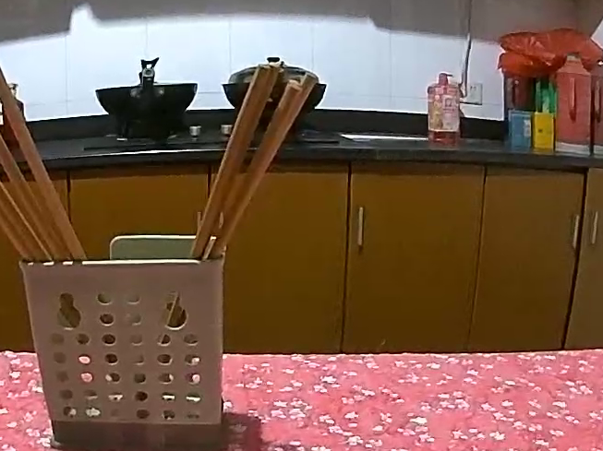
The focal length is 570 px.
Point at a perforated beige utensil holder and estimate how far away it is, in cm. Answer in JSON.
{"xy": [129, 336], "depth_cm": 36.8}
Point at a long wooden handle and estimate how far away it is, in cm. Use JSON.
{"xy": [298, 90], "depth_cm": 28.8}
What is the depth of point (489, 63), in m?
1.933
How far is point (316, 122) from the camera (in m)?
1.981
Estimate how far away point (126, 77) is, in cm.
190.1
